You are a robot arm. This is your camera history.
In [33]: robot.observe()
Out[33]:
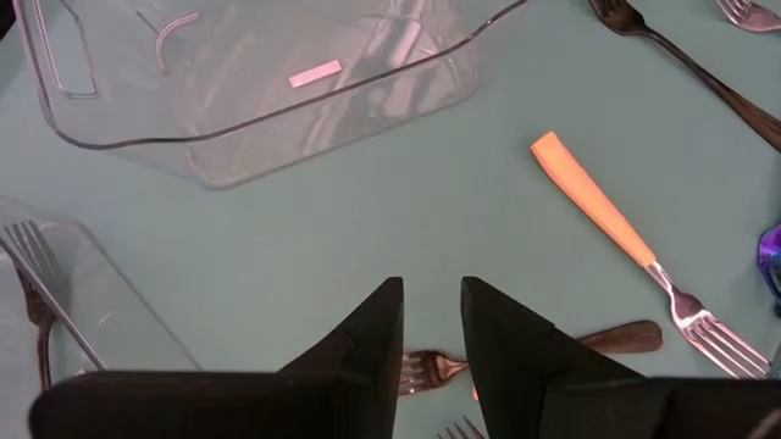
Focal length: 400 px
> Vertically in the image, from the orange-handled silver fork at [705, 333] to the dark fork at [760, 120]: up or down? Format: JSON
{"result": "up"}
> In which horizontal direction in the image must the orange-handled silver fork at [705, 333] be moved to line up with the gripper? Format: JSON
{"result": "left"}
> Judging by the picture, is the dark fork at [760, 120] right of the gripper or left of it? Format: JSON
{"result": "right"}
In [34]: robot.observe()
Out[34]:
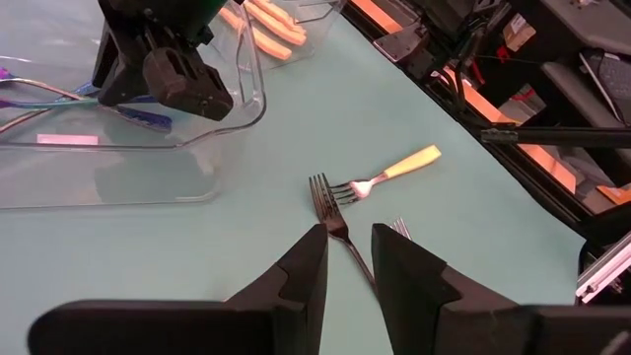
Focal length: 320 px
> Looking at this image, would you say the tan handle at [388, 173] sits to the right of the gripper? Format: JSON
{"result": true}
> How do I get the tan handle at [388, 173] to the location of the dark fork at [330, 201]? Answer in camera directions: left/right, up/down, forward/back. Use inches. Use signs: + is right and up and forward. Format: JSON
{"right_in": -2.8, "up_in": -1.2, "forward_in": -2.2}
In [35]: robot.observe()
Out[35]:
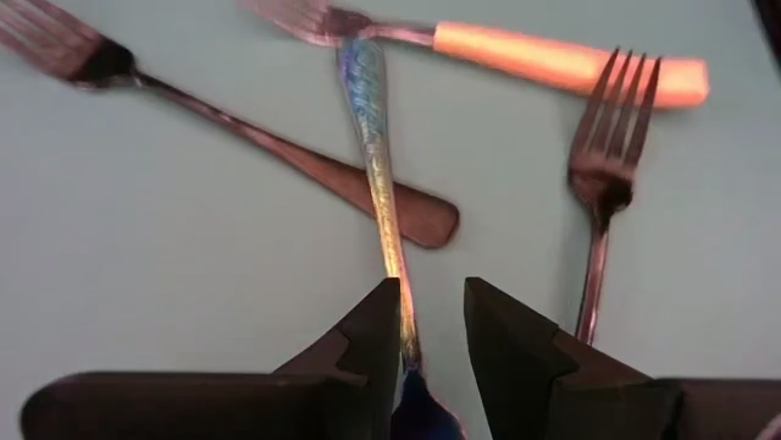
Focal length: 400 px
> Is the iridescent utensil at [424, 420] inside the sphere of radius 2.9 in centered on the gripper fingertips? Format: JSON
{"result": true}
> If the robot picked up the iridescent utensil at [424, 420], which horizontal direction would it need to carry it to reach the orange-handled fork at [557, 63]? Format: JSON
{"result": "right"}
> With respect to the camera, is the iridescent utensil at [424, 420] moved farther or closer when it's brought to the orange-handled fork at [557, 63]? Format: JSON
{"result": "farther"}
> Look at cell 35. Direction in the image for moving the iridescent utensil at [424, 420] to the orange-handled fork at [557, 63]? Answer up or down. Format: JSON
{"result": "up"}
